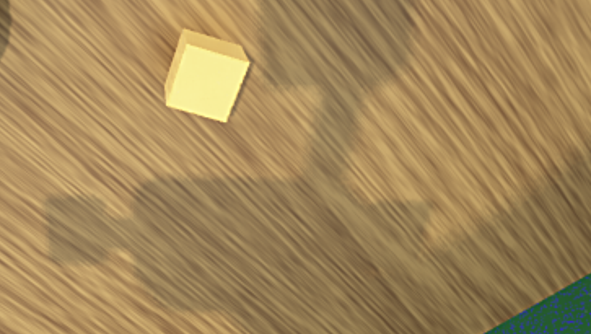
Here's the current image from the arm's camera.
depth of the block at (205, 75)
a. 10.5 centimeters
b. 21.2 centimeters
b
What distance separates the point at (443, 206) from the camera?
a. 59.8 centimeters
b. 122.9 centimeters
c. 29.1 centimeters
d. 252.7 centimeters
c
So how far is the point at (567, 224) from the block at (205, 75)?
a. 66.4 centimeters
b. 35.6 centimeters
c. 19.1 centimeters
c
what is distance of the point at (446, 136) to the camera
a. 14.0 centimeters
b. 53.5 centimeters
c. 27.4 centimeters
c
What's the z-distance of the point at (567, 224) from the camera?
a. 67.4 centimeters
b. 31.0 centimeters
b
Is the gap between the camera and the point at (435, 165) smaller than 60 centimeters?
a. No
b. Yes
b
